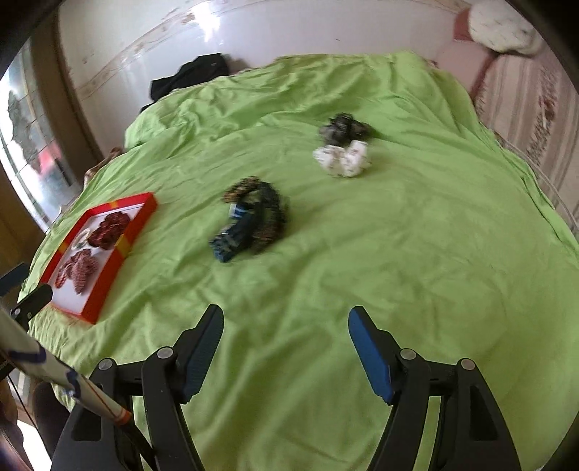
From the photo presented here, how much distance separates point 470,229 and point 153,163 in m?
0.731

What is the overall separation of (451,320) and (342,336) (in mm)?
105

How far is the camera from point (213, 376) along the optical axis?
0.161 meters

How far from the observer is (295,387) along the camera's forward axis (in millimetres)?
147

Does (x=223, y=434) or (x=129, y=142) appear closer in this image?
(x=223, y=434)

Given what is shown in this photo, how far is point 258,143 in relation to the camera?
468mm

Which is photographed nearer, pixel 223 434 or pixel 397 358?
pixel 397 358

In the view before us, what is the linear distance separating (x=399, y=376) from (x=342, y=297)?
5.35 inches

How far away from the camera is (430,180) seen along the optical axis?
282mm

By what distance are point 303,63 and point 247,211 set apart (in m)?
0.496

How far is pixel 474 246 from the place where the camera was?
19.3cm

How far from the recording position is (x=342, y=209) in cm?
27.8

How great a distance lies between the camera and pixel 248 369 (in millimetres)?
163

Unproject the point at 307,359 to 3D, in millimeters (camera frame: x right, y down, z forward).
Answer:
(18, 88, 163)

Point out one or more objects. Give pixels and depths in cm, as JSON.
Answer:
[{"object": "bed", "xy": [398, 254], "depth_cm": 21.5}]

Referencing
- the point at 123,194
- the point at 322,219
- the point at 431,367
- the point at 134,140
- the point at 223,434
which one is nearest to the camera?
the point at 431,367

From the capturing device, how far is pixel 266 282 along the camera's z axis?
0.730ft

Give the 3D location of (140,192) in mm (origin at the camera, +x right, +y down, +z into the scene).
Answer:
(-348, -138, 440)
